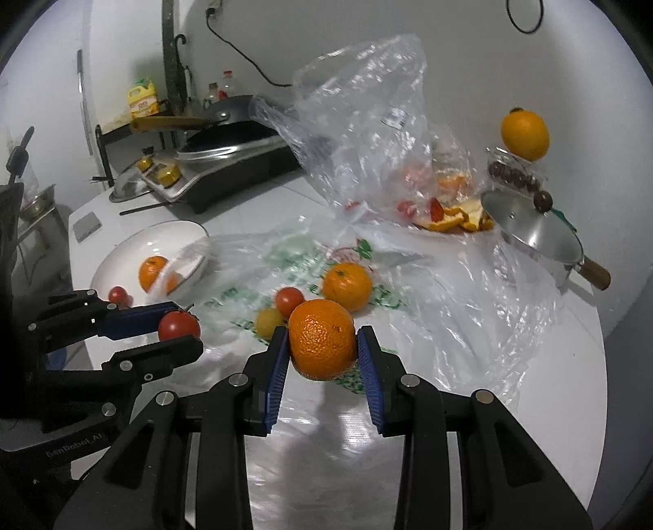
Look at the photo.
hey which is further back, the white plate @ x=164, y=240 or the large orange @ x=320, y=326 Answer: Probably the white plate.
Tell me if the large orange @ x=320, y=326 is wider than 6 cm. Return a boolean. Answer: False
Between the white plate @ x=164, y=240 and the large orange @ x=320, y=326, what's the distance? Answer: Straight line: 30.6 cm.
